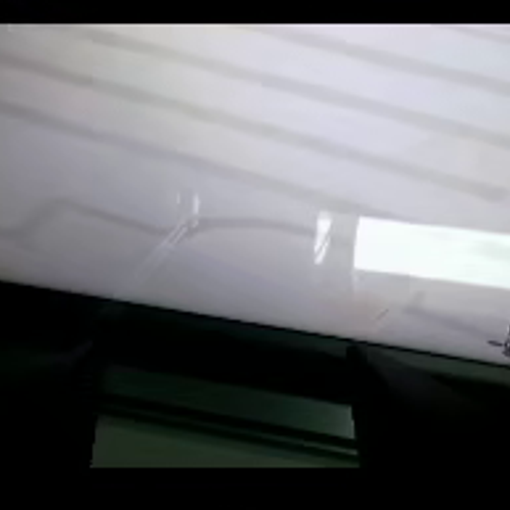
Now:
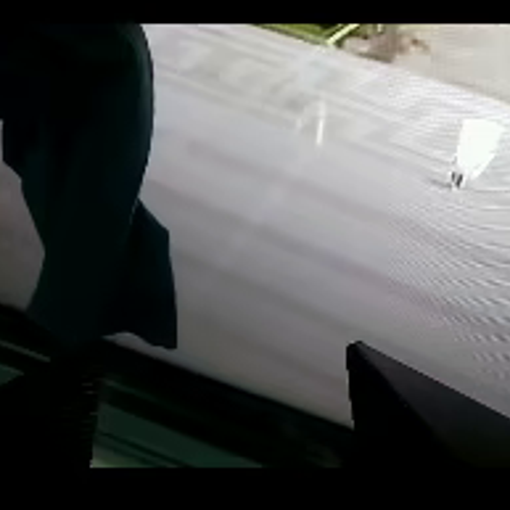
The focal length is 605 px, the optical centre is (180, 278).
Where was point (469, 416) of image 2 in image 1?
on the gripper
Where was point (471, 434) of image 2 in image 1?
on the gripper
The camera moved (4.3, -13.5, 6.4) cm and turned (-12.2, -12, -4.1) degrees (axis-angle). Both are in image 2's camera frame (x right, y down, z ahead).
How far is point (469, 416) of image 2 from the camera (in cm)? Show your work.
Same point in image 1: it moves with the camera, so can't triangulate
Estimated depth ≈ 12.4 cm
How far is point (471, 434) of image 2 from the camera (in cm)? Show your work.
Same point in image 1: it moves with the camera, so can't triangulate
Estimated depth ≈ 11.6 cm
